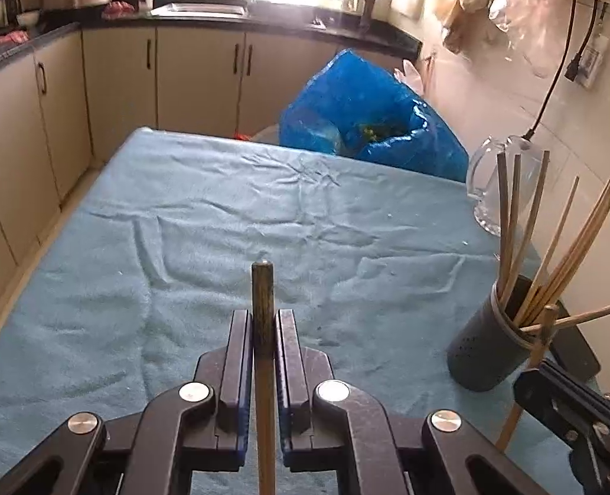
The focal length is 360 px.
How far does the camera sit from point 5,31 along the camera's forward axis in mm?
881

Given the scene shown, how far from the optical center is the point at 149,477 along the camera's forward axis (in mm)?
52

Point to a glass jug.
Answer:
(492, 186)

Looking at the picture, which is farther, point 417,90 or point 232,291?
point 417,90

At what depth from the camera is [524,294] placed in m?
0.313

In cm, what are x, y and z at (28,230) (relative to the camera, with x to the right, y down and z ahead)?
(-102.8, -5.1, 107.0)

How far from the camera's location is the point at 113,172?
45.3 centimetres

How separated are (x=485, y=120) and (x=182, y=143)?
2.593ft

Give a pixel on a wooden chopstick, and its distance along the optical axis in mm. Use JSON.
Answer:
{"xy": [266, 422], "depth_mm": 119}

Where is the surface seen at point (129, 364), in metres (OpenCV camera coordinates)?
(-0.147, 0.102, 0.272)

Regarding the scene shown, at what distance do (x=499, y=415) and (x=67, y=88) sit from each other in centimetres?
164.3

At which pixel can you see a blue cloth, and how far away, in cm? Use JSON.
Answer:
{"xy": [267, 233], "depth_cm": 43.2}

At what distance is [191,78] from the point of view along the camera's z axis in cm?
133.1

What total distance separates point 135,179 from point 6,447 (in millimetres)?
378

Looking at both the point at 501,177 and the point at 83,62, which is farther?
the point at 83,62

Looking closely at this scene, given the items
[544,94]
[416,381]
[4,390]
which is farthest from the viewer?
[544,94]

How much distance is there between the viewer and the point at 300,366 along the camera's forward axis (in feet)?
0.298

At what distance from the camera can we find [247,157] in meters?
0.550

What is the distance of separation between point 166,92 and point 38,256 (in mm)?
875

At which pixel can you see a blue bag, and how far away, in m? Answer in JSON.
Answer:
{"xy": [362, 121], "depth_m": 0.844}

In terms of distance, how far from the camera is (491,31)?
2.505 ft
